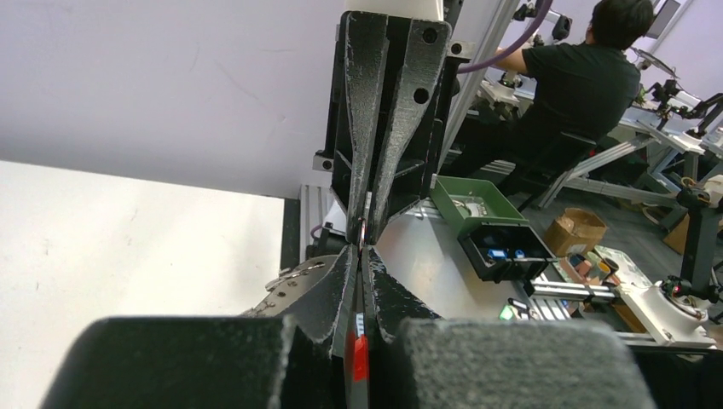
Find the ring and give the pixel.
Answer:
(361,230)

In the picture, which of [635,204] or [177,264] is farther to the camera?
[635,204]

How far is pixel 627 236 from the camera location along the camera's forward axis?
297.6 centimetres

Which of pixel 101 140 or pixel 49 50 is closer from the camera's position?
pixel 49 50

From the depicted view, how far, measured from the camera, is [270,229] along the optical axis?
29.51 inches

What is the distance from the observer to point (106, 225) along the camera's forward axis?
2.117 feet

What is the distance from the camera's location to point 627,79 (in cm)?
153.6

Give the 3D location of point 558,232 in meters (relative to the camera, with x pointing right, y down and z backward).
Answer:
(1.254, 0.156, -2.395)

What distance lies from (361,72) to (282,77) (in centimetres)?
58.4

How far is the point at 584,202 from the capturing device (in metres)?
3.201

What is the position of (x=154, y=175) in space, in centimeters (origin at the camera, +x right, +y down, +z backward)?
(-46.7, -7.3, -81.1)

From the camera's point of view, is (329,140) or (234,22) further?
(234,22)

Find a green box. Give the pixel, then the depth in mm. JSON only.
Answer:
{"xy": [469, 203], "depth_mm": 1032}

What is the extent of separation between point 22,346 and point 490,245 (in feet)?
2.814

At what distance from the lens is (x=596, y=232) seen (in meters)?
2.393

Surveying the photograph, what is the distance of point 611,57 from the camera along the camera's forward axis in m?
1.522

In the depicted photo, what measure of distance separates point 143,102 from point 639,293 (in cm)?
115.0

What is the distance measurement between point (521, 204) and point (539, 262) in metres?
1.454

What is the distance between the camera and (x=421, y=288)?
2.431ft
